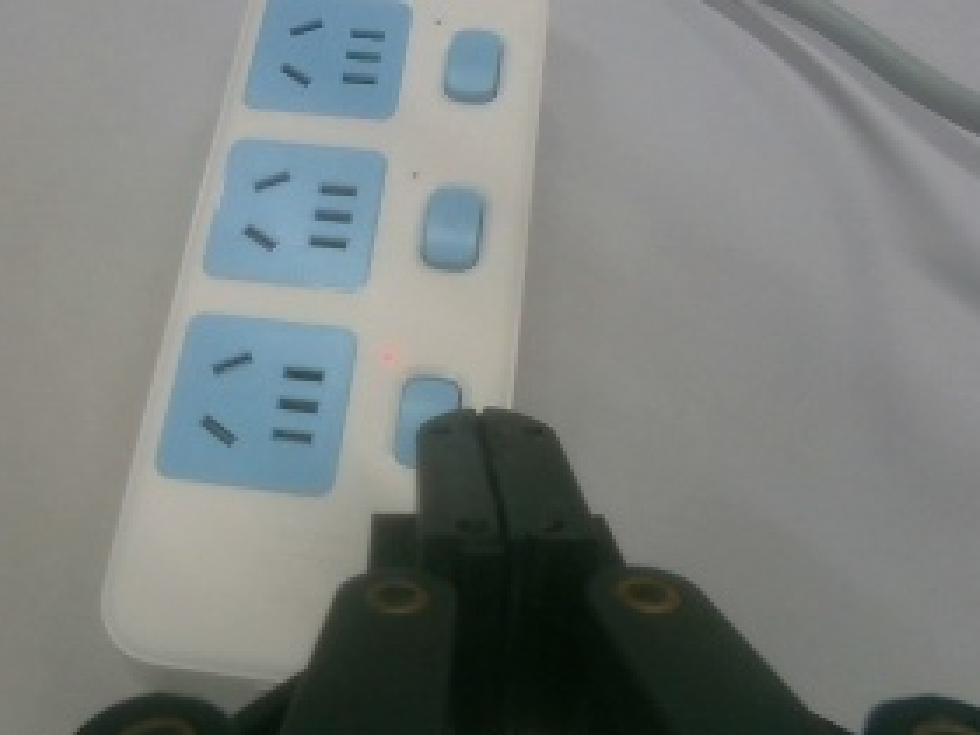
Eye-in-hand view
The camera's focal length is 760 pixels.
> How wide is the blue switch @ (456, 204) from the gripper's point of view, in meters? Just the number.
0.011
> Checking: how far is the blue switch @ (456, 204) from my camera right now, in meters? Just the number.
0.158
